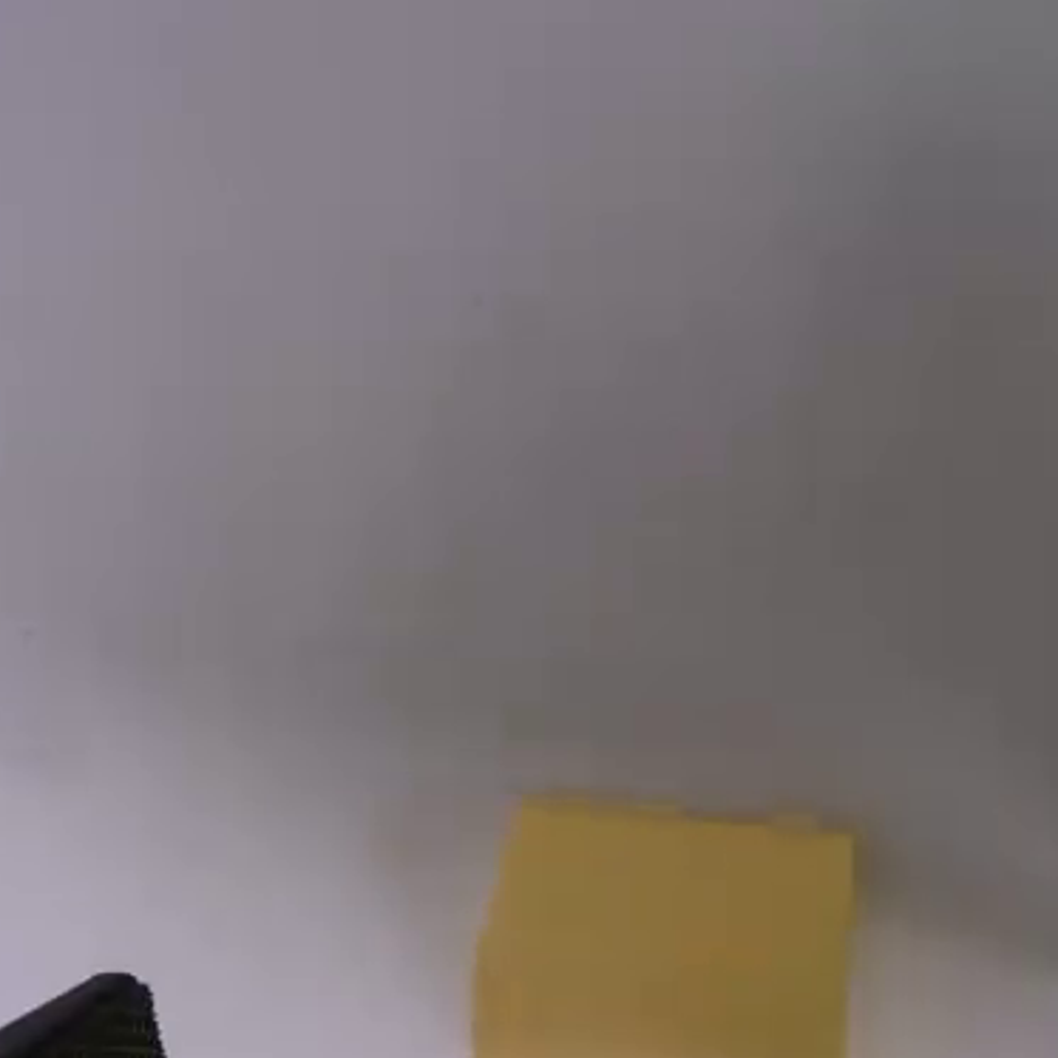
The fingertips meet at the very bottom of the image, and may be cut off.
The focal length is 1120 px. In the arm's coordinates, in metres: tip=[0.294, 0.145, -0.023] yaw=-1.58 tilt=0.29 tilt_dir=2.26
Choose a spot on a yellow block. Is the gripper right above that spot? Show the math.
Yellow block: at (667, 926)
Going straight down, the gripper lands at: (692, 1033)
Offset right in the image ≈ -0.003 m
Offset up in the image ≈ 0.007 m
Image right, in the arm's axes = (cos(yaw), sin(yaw)) = (cos(-1.58), sin(-1.58)) = (-0.009, -1.000)
Image up, in the arm's axes = (-sin(yaw), cos(yaw)) = (1.000, -0.009)
Move = offset right · image right + offset up · image up = -0.003 · (-0.009, -1.000) + 0.007 · (1.000, -0.009) = (0.007, 0.003) m
Goal = tip + move = (0.294, 0.145) + (0.007, 0.003) = (0.301, 0.148) m
Distance to move = √(0.007² + 0.003²) = 0.008 m
Lined up (within 0.02 m)? 0.008 < 0.02, so yes
